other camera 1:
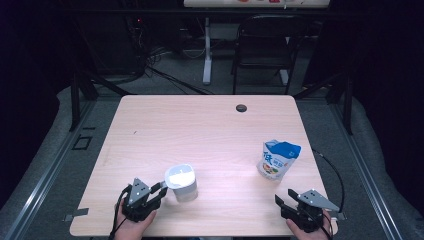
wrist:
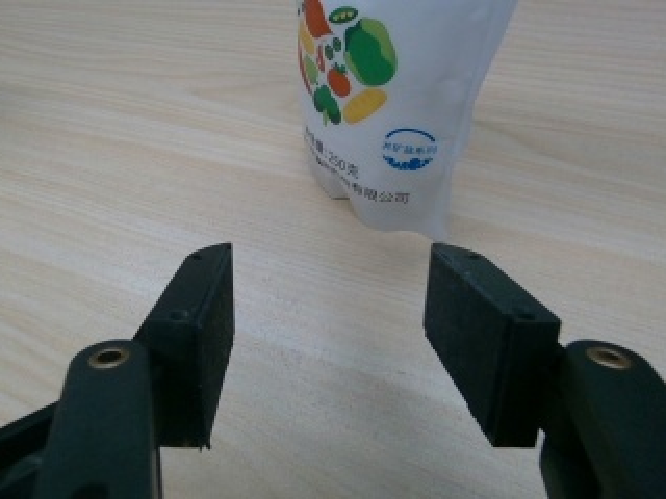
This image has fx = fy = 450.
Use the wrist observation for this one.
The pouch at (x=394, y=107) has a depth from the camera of 14.2 cm.
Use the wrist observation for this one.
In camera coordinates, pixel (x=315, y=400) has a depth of 14.3 cm.
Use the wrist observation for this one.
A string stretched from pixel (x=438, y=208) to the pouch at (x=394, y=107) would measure 4.9 cm.
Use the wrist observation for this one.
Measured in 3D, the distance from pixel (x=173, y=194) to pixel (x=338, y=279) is 9.0 cm.
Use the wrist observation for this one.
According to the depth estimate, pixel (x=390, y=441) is 13.5 cm from the camera.
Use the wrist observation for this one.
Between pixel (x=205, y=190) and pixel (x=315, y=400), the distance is 11.2 cm.
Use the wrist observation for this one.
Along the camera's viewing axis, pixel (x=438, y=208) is 17.5 cm out.
